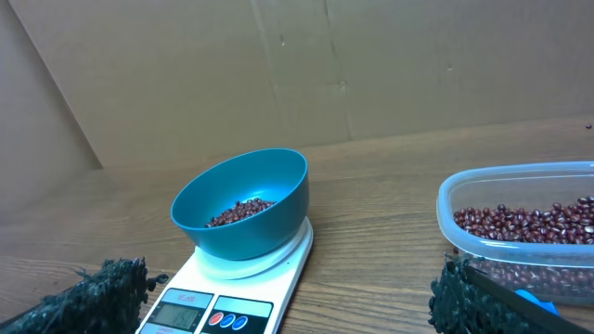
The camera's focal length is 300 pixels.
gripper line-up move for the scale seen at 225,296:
left 0.073 metres, down 0.187 metres
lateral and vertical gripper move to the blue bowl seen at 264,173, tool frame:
left 0.044 metres, down 0.117 metres
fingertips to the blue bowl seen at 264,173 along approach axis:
0.315 metres
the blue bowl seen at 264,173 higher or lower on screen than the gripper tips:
higher
